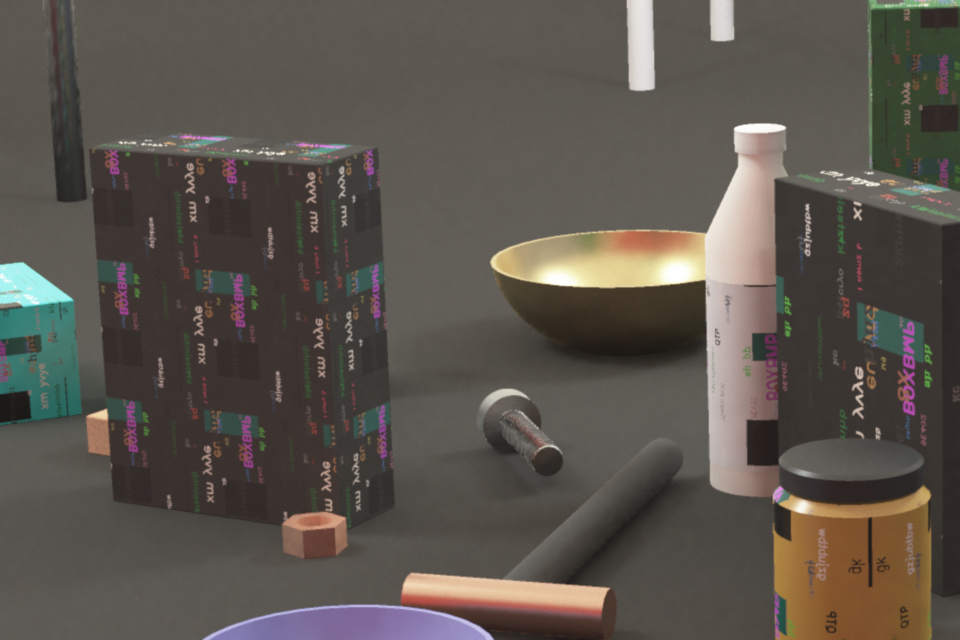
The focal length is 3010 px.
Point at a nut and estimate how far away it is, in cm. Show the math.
Location: (314, 535)
Edge pixels: (283, 538), (346, 532)
Size in the image = sqrt((346 - 283)**2 + (538 - 532)**2) = 63 px
True size ~ 3.6 cm
Distance from the camera = focal length * true size / size in the image = 3010 * 3.6 / 63 = 172.0 cm
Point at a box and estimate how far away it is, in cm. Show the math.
Location: (244, 326)
Edge pixels: (233, 137), (251, 520)
Size in the image = sqrt((251 - 233)**2 + (520 - 137)**2) = 383 px
True size ~ 22.7 cm
Distance from the camera = focal length * true size / size in the image = 3010 * 22.7 / 383 = 178.4 cm
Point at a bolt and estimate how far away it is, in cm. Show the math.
Location: (518, 430)
Edge pixels: (504, 452), (540, 416)
Size in the image = sqrt((540 - 504)**2 + (452 - 416)**2) = 51 px
True size ~ 3.2 cm
Distance from the camera = focal length * true size / size in the image = 3010 * 3.2 / 51 = 188.9 cm
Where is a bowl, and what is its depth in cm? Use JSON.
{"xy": [609, 308], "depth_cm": 208.3}
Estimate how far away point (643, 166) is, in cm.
286.4
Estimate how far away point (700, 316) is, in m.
2.11
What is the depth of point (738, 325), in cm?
177.2
